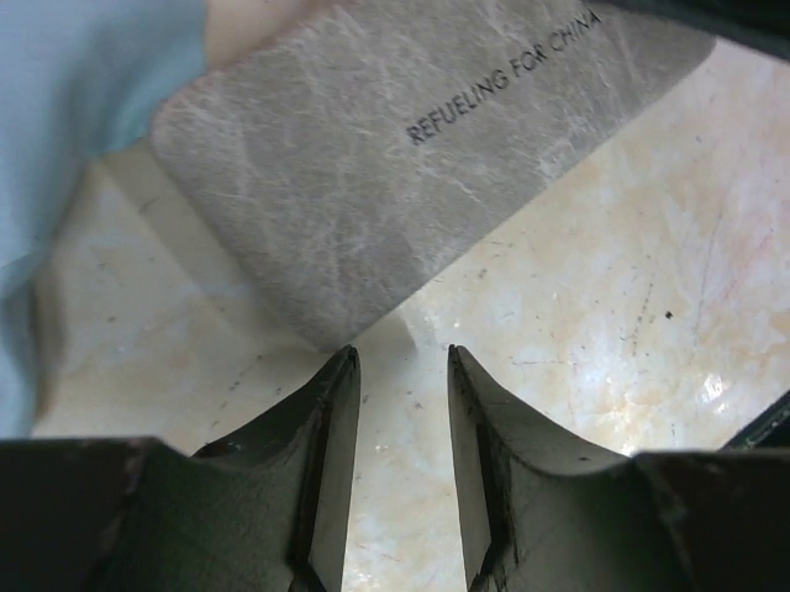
The TCP must translate sideways to align with the light blue cloth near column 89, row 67, by seven centimetres left.
Only counting the approach direction, the light blue cloth is forward of the fingertip plane by two centimetres.
